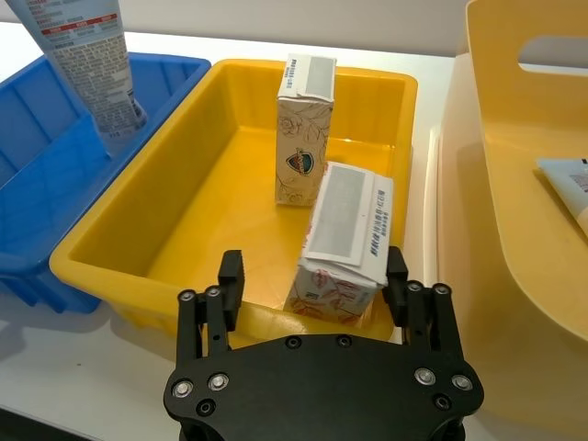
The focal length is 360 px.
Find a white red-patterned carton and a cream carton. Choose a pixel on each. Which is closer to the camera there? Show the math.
White red-patterned carton: at (344, 241), depth ≈ 14.7 cm
Cream carton: at (303, 129), depth ≈ 21.7 cm
Compare the depths: 14.7 < 21.7
Closer to the camera: white red-patterned carton
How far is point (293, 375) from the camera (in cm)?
11.1
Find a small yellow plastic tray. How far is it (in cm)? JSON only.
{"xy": [120, 239], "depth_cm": 22.2}
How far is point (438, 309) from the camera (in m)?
0.14
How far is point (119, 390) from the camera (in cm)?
20.7
